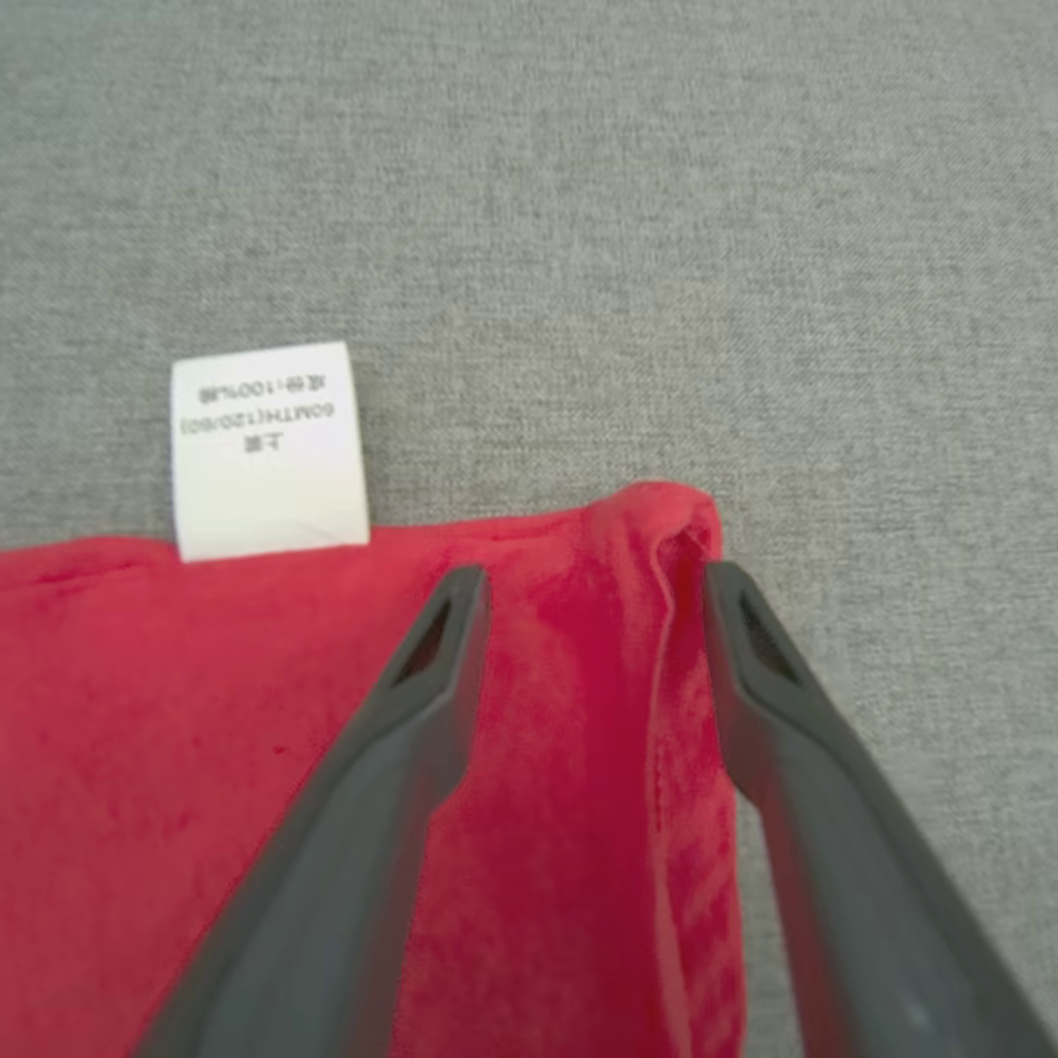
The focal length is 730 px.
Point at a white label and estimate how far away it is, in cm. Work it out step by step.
Pixel: (268, 450)
Edges: (253, 351), (275, 551)
Size in the image = sqrt((275 - 253)^2 + (551 - 351)^2) = 201 px
True size ≈ 3.0 cm
Distance = focal length * true size / size in the image = 730 * 3.0 / 201 = 10.9 cm
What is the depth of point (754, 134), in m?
0.148
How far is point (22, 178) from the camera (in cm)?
12.5
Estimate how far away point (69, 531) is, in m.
0.110
